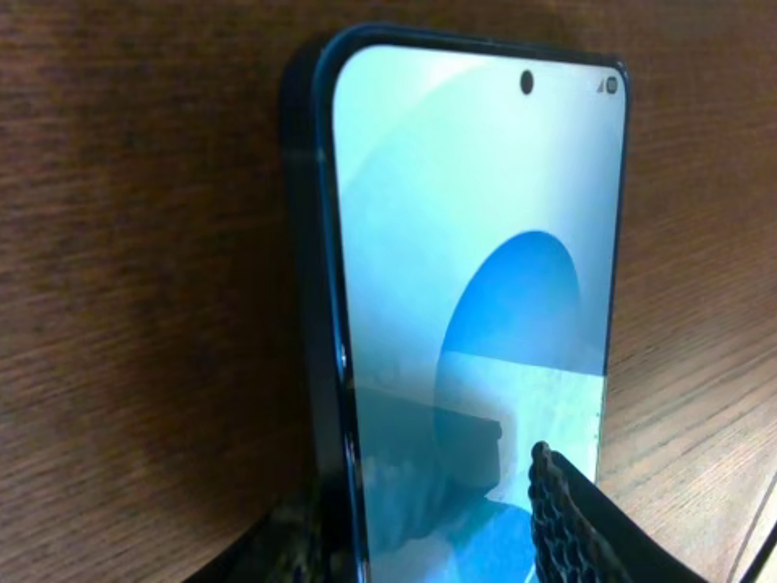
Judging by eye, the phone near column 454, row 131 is seven centimetres from the camera.
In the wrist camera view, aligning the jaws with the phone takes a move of zero centimetres right and six centimetres up.
